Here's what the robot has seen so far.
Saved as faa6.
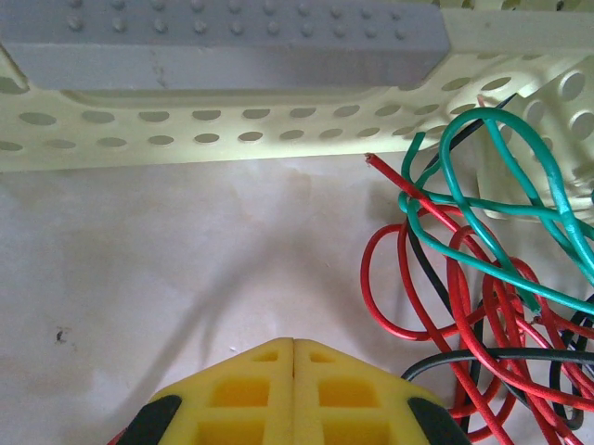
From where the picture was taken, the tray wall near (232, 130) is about 117 mm away.
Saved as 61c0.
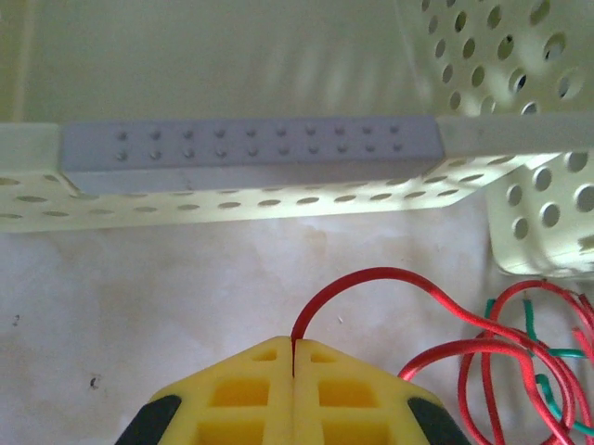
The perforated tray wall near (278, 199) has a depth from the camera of 132 mm.
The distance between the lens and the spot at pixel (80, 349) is 131 mm.
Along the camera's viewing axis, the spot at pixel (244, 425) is 60 mm out.
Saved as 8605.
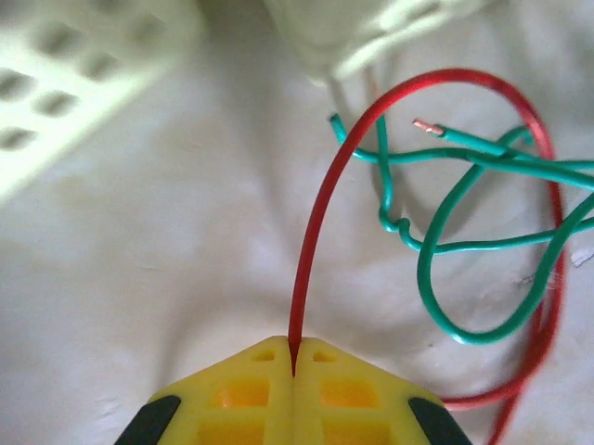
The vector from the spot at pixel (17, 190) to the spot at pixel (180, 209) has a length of 54 mm.
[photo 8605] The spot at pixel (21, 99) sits 81 mm from the camera.
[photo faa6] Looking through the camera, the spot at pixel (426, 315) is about 133 mm away.
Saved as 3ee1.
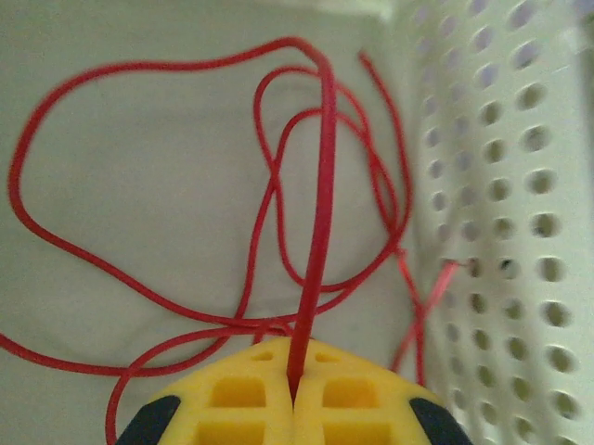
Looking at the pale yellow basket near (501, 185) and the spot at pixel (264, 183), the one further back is the spot at pixel (264, 183).
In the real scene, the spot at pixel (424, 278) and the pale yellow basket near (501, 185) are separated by 60 mm, point to point.
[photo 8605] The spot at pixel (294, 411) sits 61 mm from the camera.
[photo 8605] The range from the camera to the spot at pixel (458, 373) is 110 mm.
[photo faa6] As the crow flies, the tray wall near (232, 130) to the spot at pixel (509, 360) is 112 mm.
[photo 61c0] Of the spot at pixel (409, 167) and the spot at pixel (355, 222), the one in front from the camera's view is the spot at pixel (409, 167).
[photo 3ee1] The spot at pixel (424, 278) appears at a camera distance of 178 mm.
